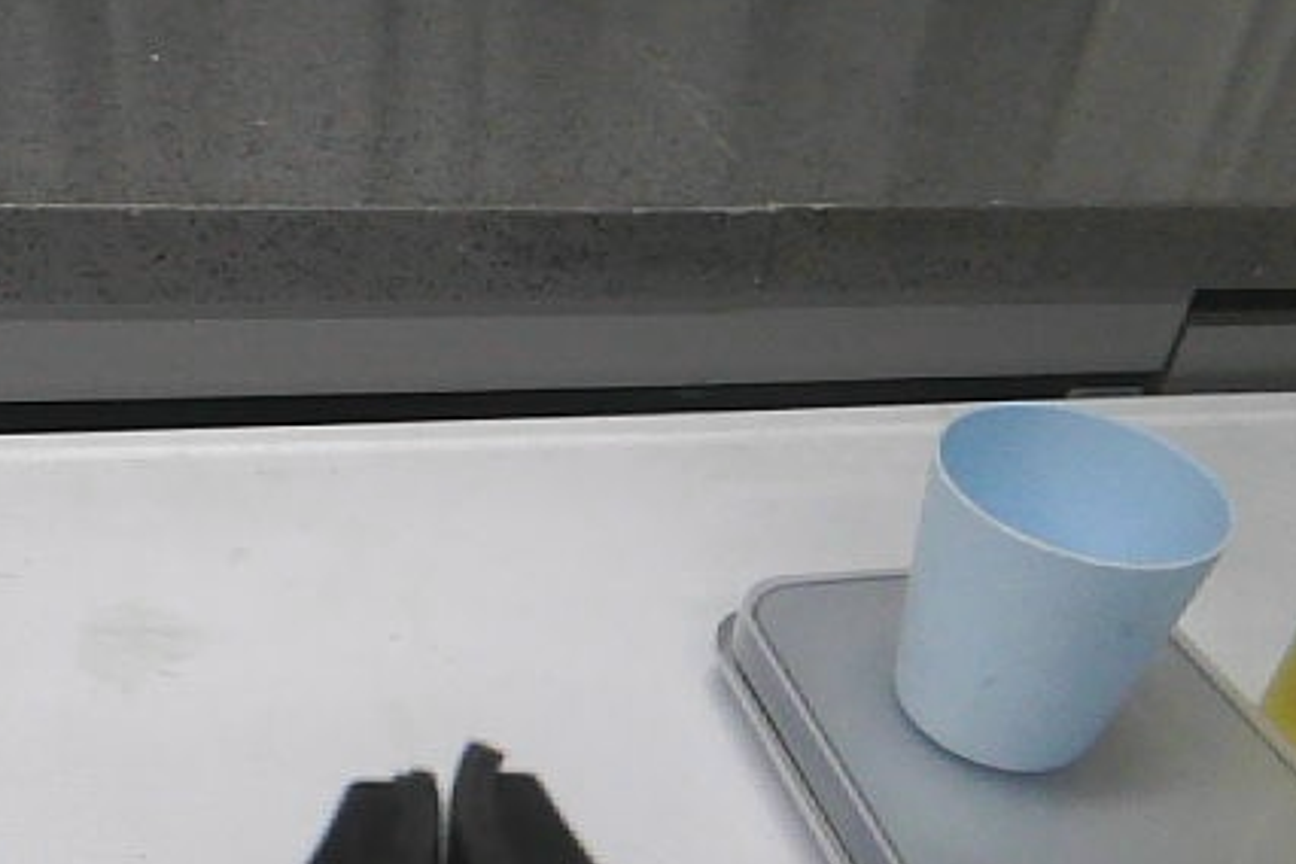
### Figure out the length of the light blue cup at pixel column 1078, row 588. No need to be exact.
It comes to about 0.10 meters.

